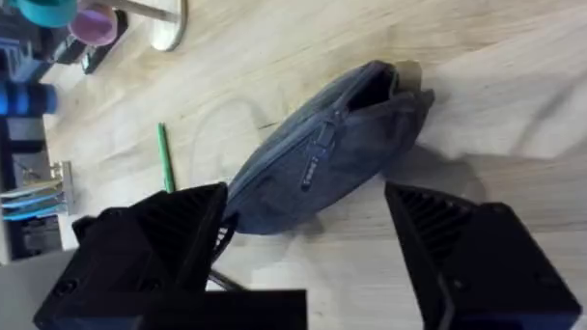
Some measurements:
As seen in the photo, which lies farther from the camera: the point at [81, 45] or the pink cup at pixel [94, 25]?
The point at [81, 45]

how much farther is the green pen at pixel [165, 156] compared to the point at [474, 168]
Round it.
28 centimeters

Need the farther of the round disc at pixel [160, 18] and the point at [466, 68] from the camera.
The round disc at pixel [160, 18]

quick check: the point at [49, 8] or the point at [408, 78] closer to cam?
The point at [408, 78]

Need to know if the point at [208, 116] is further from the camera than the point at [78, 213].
No

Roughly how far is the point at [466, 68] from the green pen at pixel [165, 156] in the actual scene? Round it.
43 centimeters

